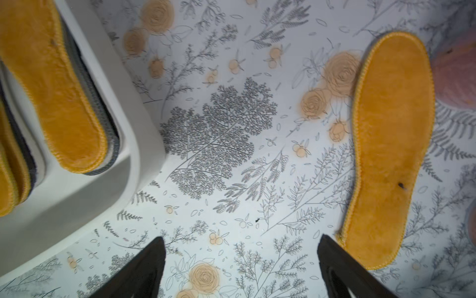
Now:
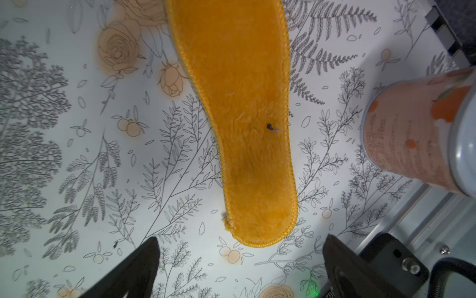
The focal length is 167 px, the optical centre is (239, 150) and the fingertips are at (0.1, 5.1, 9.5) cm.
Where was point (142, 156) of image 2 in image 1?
[299, 170]
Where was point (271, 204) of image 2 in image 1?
[379, 239]
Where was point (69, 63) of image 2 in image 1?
[282, 103]
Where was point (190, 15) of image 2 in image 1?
[371, 100]
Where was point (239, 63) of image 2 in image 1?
[392, 137]
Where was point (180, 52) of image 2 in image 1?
[353, 118]
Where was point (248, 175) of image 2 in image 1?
[371, 212]
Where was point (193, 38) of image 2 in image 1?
[368, 114]
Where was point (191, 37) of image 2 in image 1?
[366, 113]
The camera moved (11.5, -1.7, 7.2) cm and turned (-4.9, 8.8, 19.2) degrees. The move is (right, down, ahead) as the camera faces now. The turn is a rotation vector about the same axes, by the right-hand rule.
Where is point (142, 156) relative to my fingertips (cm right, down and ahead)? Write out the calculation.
Match in image 1: (299, 170)
Lens distortion: small
Without the rotation = (299, 170) rotated by (4.9, -8.8, -19.2) degrees = (272, 140)
Parallax in x = 272 − 142 = 130 px
Pixels from centre = 272 − 239 = 33 px
Depth = (focal length × move right − pixels from centre × move ahead) / parallax = (167 × 11.5 − 33 × 7.2) / 130 = (1920.5 − 237.6) / 130 = 1682.9 / 130 = 12.9 cm
Right of the camera = (x − centre x) × depth / focal length = (142 − 239) × 12.9 / 167 = -7.5 cm
Down from the camera = (y − centre y) × depth / focal length = (156 − 150) × 12.9 / 167 = 0.5 cm
From the fingertips = (right, down, depth) − fingertips = (-7.5, 0.5, 12.9) − (0.1, 5.1, 9.5) = (-7.6, -4.6, 3.4) cm
Between the fingers? no
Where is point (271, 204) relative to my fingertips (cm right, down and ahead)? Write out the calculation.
Match in image 1: (379, 239)
Lens distortion: small
Without the rotation = (379, 239) rotated by (4.9, -8.8, -19.2) degrees = (353, 174)
Parallax in x = 353 − 271 = 82 px
Pixels from centre = 353 − 239 = 114 px
Depth = (focal length × move right − pixels from centre × move ahead) / parallax = (167 × 11.5 − 114 × 7.2) / 82 = (1920.5 − 820.8) / 82 = 1099.7 / 82 = 13.4 cm
Right of the camera ≈ 2.5 cm
Down from the camera ≈ 4.0 cm
From the fingertips = (right, down, depth) − fingertips = (2.5, 4.0, 13.4) − (0.1, 5.1, 9.5) = (2.4, -1.1, 3.9) cm
Between the fingers? no
